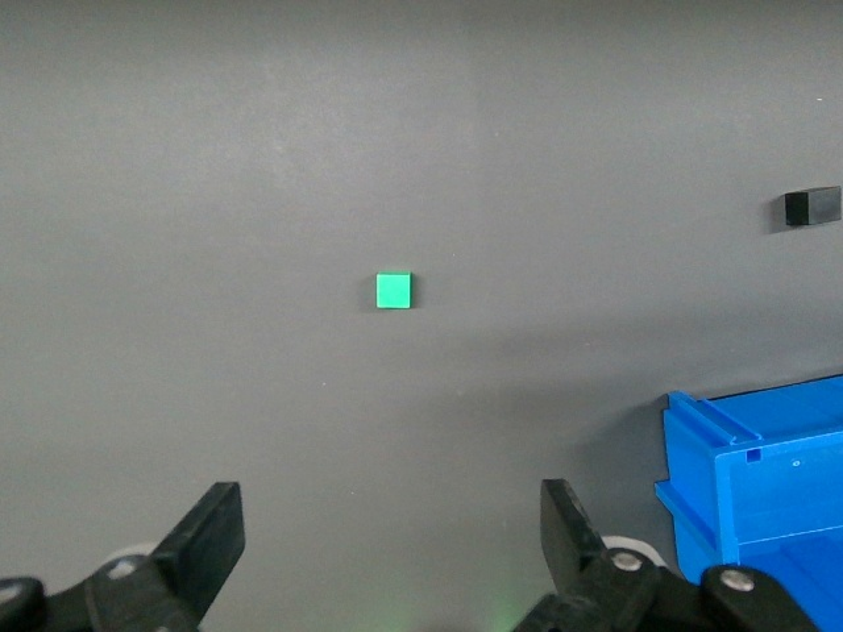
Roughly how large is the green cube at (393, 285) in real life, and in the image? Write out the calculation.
Actual size ≈ 4.0 cm
Edges: (393, 271), (393, 308)
Size in pixels = 308 - 271 = 37 px
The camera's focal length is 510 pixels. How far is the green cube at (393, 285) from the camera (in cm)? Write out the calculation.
Depth = focal length * actual size / size in pixels = 510 * 4.0 / 37 = 55.1 cm
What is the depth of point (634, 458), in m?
0.615
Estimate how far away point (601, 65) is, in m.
0.528
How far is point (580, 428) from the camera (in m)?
0.607
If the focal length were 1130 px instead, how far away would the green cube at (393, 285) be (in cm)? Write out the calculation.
Depth = focal length * actual size / size in pixels = 1130 * 4.0 / 37 = 122.2 cm
